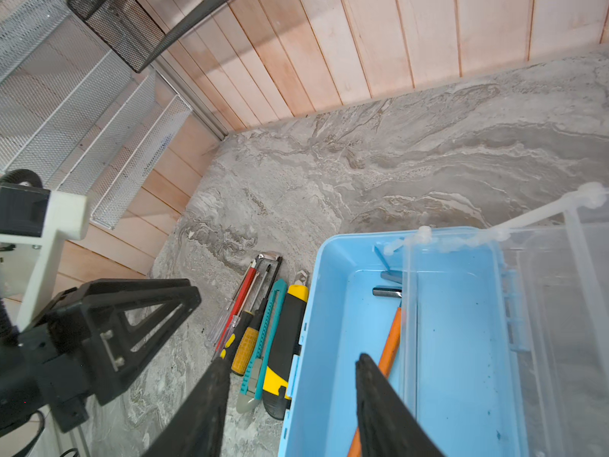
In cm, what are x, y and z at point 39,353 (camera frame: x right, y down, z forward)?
(-15.4, 6.9, 13.8)

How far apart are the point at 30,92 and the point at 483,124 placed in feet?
2.57

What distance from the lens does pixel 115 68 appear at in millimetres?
491

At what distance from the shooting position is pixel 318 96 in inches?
21.91

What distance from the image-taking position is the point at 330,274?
0.29m

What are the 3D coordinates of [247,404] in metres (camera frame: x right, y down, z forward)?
(-0.069, 0.199, 0.306)

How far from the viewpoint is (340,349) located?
29.1 centimetres

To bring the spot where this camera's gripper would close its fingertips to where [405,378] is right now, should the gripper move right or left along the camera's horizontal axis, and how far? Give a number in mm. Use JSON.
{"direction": "right", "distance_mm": 99}

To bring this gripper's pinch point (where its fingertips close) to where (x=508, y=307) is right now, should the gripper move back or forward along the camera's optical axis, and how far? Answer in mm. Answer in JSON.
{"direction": "forward", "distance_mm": 92}

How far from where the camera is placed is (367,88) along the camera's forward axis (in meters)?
0.50

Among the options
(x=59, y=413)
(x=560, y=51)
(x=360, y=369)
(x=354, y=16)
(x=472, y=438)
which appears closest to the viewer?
(x=360, y=369)

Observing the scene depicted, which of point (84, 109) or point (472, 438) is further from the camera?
point (84, 109)

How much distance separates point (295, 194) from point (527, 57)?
0.37m

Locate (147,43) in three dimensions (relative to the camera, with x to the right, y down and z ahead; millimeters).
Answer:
(-322, -354, 494)

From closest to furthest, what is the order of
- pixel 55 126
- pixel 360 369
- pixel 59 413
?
pixel 360 369 < pixel 59 413 < pixel 55 126

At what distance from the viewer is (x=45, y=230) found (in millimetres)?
160

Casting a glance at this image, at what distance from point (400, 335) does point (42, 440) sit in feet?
2.48

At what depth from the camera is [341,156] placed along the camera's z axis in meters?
0.44

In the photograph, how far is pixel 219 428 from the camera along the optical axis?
3.12 inches

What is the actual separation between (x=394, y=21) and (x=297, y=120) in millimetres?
249

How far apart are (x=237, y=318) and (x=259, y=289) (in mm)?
51

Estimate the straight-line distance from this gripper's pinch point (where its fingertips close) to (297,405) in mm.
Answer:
158

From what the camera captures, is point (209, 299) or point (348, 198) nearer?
point (348, 198)

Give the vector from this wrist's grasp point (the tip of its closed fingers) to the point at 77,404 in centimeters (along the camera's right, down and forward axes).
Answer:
(-13.2, 5.3, 5.4)

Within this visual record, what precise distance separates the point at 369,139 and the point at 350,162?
0.154 ft

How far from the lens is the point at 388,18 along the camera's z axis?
393mm

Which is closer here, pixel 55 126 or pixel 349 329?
pixel 349 329
